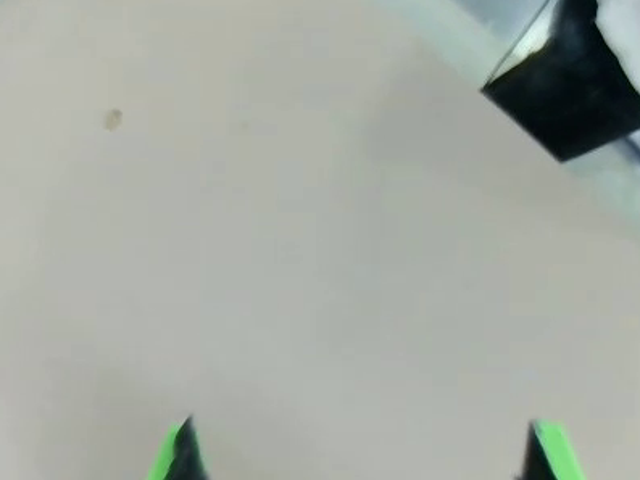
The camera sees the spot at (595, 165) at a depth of 1.515m.
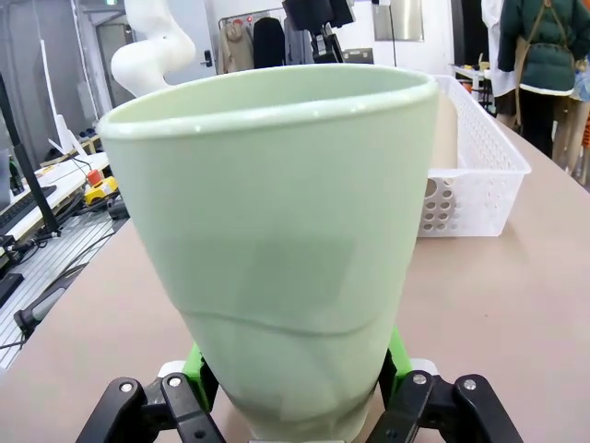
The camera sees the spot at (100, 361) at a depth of 0.205m.
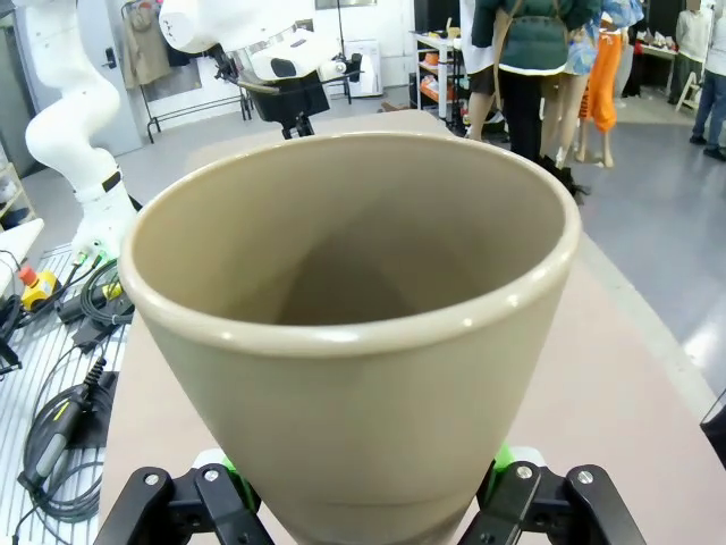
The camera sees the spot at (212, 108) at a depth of 3.559m.
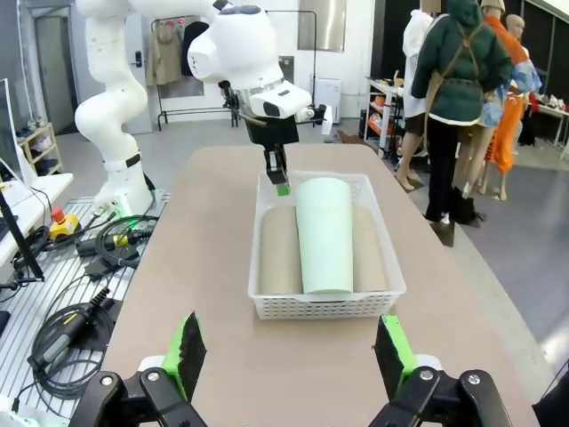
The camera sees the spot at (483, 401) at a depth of 0.077m.
